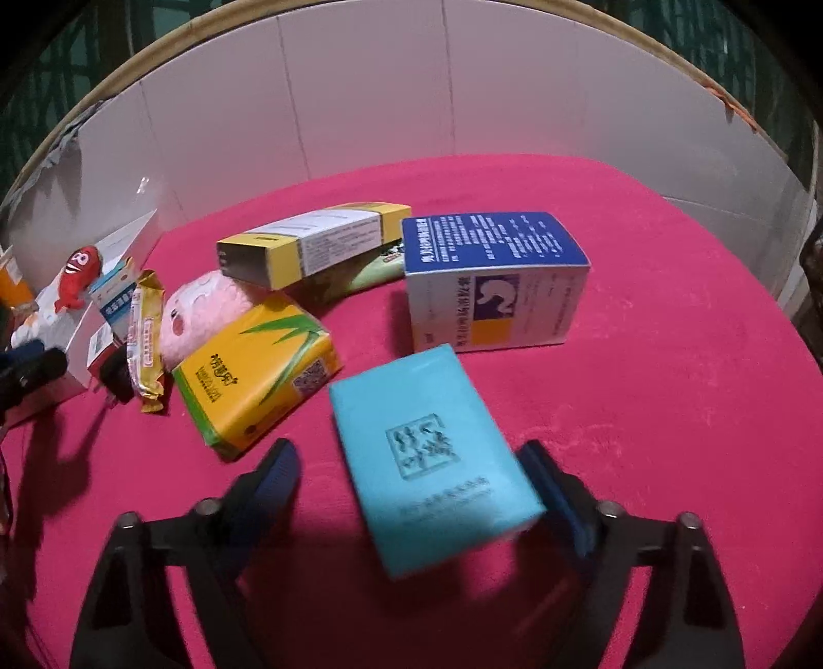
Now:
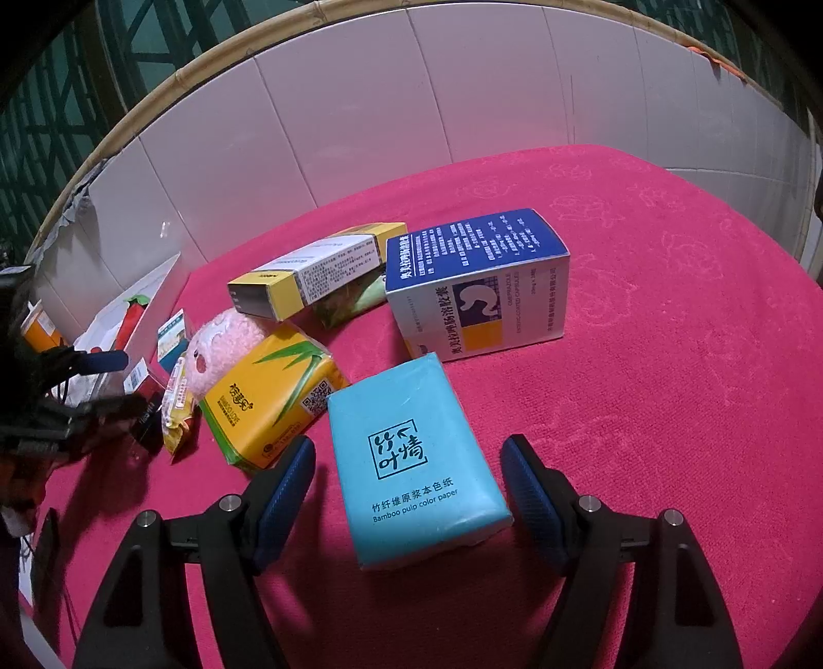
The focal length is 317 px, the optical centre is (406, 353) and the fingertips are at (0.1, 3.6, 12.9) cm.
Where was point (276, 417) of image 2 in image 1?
[263, 395]
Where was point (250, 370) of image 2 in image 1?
[236, 340]
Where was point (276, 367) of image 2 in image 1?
[267, 340]
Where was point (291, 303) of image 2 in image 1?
[289, 273]
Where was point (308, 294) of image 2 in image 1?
[307, 265]
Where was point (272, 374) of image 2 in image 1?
[261, 347]
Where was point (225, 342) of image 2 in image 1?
[209, 305]
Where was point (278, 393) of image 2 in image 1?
[268, 369]
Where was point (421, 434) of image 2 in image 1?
[447, 430]
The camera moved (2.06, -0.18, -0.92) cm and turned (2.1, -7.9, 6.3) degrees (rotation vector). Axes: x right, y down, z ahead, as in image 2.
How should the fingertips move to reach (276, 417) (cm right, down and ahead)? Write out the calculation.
Match in image 1: (263, 395)
Lens distortion: small
Without the rotation = (263, 395) rotated by (-2.1, 7.9, -6.3) degrees = (318, 417)
Parallax in x = 318 − 276 = 42 px
Pixels from centre = 318 − 406 = -88 px
Depth = (focal length × move right − pixels from centre × move ahead) ÷ parallax = (317 × 2.06 − (-88) × (-0.92)) ÷ 42 = (653.02 − 80.96) ÷ 42 = 572.06 ÷ 42 = 13.6 cm
Right of the camera ≈ -6.0 cm
Down from the camera ≈ 2.9 cm
From the fingertips = (right, down, depth) − fingertips = (-6.0, 2.9, 13.6) − (0.1, 3.6, 12.9) = (-6.1, -0.7, 0.7) cm
Between the fingers? no
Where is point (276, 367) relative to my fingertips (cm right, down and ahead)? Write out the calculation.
Match in image 1: (267, 340)
Lens distortion: small
Without the rotation = (267, 340) rotated by (-2.1, 7.9, -6.3) degrees = (316, 364)
Parallax in x = 316 − 276 = 40 px
Pixels from centre = 316 − 406 = -90 px
Depth = (focal length × move right − pixels from centre × move ahead) ÷ parallax = (317 × 2.06 − (-90) × (-0.92)) ÷ 40 = (653.02 − 82.8) ÷ 40 = 570.22 ÷ 40 = 14.3 cm
Right of the camera ≈ -6.2 cm
Down from the camera ≈ 0.6 cm
From the fingertips = (right, down, depth) − fingertips = (-6.2, 0.6, 14.3) − (0.1, 3.6, 12.9) = (-6.3, -3.0, 1.4) cm
Between the fingers? no
